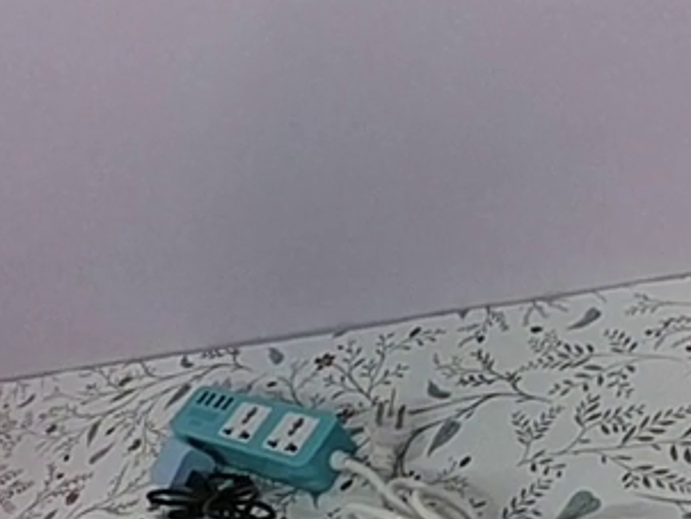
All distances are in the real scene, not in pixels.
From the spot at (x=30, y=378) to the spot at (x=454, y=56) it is six hundred thirty millimetres.
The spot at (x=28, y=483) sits six hundred eighty-six millimetres from the camera.
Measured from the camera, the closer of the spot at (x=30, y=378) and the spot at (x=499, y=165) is the spot at (x=499, y=165).
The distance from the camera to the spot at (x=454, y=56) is four hundred ninety-one millimetres.
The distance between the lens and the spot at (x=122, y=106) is five hundred ninety-three millimetres.
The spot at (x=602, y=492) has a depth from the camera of four hundred seventeen millimetres.
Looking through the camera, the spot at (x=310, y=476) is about five hundred eight millimetres away.
